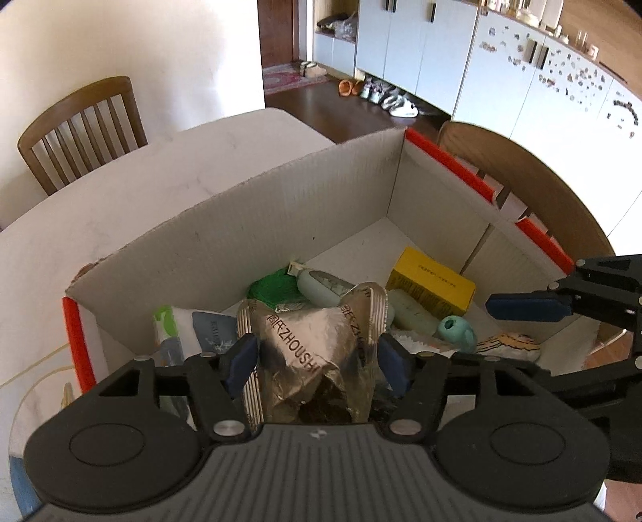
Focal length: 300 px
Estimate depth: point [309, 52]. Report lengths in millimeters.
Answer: I'd say 2293 millimeters.
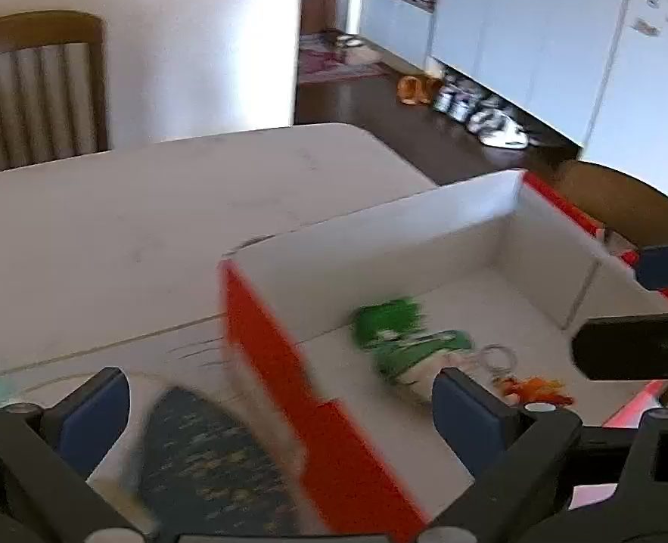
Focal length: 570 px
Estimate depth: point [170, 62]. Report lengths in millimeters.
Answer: I'd say 1240 millimeters.
